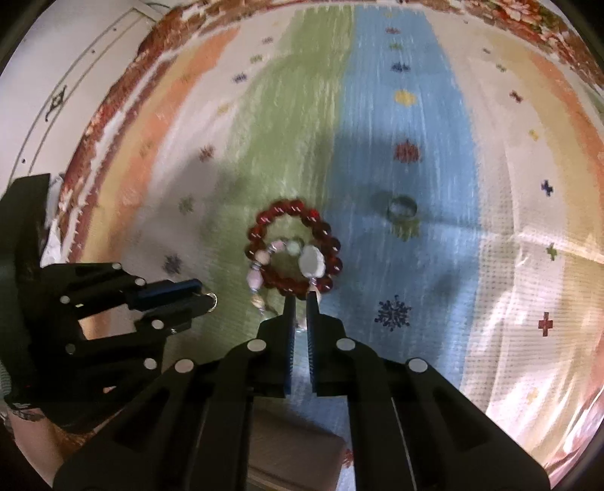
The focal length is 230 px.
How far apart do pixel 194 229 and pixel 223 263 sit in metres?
0.049

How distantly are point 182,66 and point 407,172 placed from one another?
47.7 cm

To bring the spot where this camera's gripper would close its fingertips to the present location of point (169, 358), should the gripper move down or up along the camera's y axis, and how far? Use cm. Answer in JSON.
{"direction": "down", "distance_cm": 7.3}

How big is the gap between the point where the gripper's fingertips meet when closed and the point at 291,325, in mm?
34

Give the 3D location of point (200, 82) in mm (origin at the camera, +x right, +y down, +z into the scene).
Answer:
(-157, -250, 267)

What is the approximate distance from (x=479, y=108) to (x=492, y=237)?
0.131 metres

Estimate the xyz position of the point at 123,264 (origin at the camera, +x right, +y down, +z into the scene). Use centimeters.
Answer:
(-21.9, 2.4, 22.1)

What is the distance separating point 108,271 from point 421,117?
0.251 meters

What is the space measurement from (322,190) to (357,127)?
6.7cm

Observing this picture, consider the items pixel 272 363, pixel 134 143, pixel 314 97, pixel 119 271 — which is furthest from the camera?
pixel 134 143

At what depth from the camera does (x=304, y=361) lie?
0.147 m

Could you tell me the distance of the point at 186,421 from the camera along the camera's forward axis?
0.048 meters

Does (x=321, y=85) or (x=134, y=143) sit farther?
(x=134, y=143)

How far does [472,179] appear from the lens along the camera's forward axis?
138mm

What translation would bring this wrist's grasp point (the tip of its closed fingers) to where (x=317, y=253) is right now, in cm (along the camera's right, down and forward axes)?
(0.9, -3.1, 2.7)

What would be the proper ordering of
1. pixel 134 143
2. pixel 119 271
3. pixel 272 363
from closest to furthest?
pixel 272 363
pixel 119 271
pixel 134 143

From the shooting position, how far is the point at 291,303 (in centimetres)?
11.2

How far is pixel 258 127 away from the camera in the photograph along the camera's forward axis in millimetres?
204

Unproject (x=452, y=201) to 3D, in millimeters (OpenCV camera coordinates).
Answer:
(109, -32, 140)

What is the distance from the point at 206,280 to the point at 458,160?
23.0 centimetres

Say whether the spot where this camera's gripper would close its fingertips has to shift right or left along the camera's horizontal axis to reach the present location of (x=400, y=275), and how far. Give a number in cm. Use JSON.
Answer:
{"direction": "right", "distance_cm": 6.3}

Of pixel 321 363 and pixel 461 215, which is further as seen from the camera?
pixel 461 215

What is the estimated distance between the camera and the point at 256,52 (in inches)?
9.85

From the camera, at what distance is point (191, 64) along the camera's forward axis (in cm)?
30.6

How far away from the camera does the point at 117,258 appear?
0.228 meters

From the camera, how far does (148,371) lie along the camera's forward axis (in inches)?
2.45

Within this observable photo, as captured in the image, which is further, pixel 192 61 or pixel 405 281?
pixel 192 61
